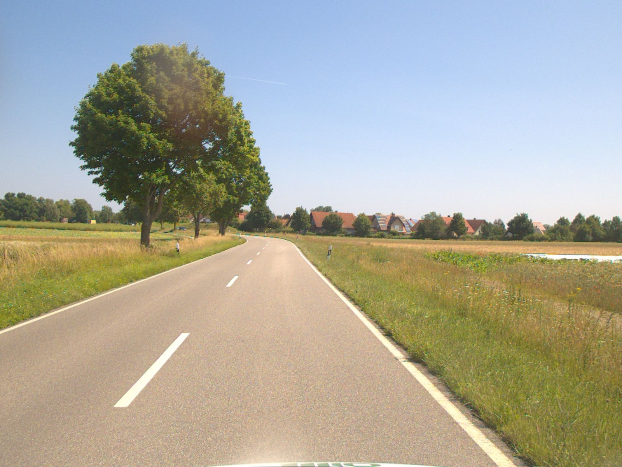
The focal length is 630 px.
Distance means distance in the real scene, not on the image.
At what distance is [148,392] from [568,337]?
5.57m

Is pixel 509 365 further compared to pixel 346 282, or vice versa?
pixel 346 282

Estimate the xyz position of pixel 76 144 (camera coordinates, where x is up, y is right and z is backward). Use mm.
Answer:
(5071, -14138, -37452)

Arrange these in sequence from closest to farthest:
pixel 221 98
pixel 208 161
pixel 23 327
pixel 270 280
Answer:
pixel 23 327 < pixel 270 280 < pixel 208 161 < pixel 221 98

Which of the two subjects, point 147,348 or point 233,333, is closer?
point 147,348

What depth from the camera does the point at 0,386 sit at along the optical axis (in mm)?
6182

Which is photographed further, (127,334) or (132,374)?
(127,334)

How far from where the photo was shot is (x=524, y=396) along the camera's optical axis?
5632 millimetres

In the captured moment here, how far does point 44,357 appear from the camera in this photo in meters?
7.62

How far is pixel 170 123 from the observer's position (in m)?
33.0

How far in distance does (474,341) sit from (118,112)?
87.2 feet

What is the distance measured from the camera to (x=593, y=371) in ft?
23.0

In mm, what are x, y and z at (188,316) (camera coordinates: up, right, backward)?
(-1426, -2200, -11213)

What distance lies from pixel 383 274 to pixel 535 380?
14.9 m

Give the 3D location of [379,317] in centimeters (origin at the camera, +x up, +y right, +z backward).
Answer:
(-136, 116, -1071)

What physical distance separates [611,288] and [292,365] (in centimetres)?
1215

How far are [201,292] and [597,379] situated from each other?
10.7m

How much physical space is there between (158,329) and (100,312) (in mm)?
2558

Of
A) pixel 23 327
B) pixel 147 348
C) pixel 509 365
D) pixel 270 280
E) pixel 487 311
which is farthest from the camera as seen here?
pixel 270 280

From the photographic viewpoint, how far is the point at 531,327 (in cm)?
924

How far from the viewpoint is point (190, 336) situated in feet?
30.1

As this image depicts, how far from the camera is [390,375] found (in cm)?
689

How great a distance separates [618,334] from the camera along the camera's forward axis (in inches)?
360
